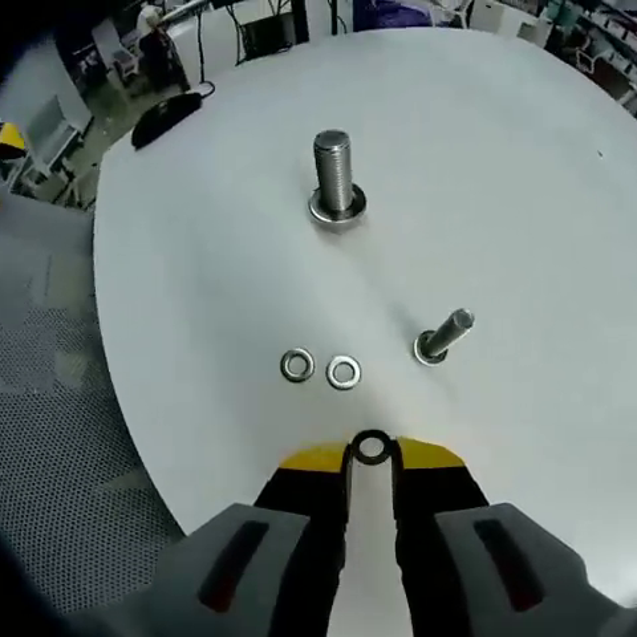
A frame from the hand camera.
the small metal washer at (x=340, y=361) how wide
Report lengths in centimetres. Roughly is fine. 2cm
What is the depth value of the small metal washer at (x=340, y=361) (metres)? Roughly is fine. 0.16m
